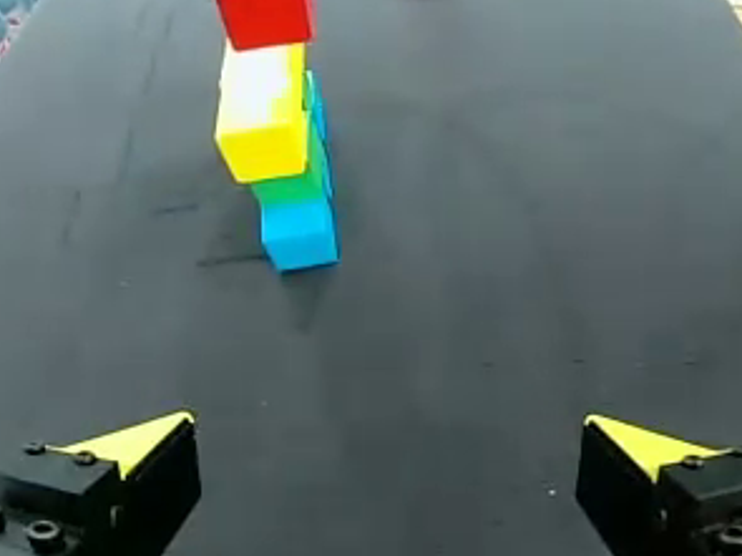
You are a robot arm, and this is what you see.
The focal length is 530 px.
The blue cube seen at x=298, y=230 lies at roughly 240 millimetres from the camera.
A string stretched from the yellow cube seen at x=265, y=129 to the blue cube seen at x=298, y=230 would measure 60 millimetres.
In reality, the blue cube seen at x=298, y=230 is 34 millimetres wide.
